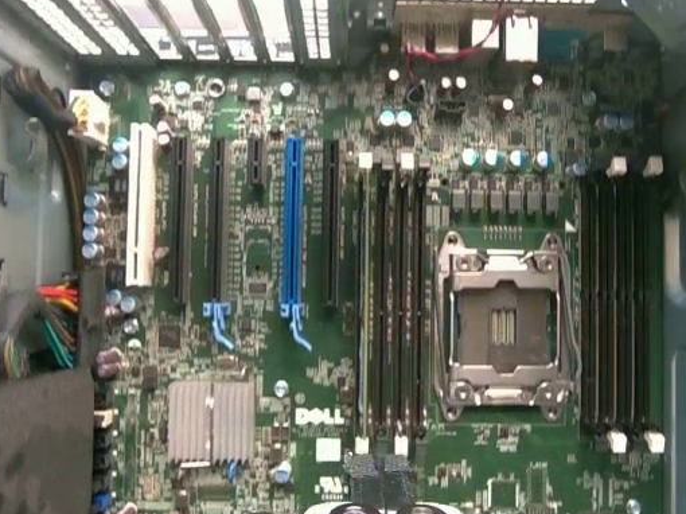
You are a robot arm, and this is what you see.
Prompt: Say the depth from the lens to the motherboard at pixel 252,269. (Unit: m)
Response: 0.294 meters

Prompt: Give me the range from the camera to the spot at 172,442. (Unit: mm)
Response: 278 millimeters

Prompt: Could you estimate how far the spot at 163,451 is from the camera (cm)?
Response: 28.6 centimeters

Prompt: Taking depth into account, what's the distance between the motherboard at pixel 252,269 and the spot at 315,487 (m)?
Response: 0.124 meters

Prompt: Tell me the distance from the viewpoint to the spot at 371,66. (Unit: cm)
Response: 30.2 centimeters

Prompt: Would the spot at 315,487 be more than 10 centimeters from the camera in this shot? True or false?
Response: True

